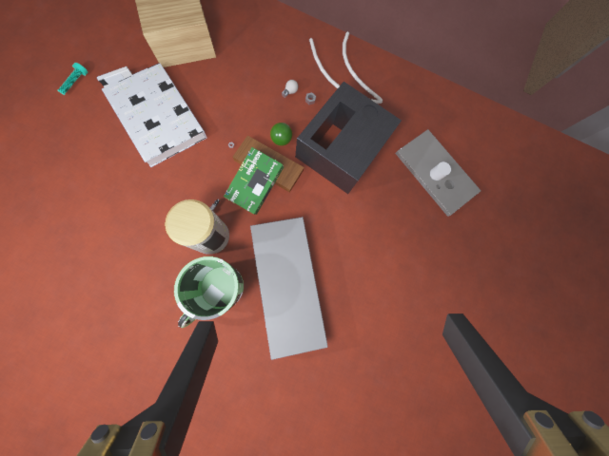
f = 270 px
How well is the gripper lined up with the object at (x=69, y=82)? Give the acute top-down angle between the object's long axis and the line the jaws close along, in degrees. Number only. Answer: 62
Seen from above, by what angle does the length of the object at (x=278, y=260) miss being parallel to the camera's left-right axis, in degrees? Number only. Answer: 79
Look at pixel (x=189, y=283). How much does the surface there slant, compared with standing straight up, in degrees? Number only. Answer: 3
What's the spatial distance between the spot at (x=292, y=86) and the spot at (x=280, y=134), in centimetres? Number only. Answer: 11.9
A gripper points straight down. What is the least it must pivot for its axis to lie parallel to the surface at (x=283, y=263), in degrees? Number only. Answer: 90
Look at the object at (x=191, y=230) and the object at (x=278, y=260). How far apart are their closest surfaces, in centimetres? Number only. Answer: 4.2
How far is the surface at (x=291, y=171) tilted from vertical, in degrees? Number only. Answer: 90
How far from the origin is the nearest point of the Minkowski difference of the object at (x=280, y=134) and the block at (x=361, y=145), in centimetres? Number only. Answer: 2.2
